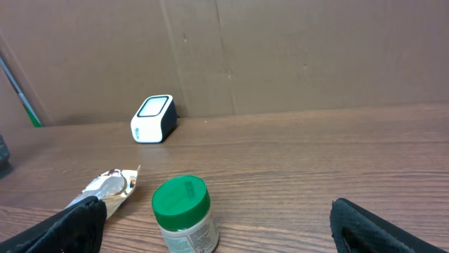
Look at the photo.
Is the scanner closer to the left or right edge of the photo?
left
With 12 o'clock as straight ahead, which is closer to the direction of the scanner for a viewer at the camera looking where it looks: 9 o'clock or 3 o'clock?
9 o'clock
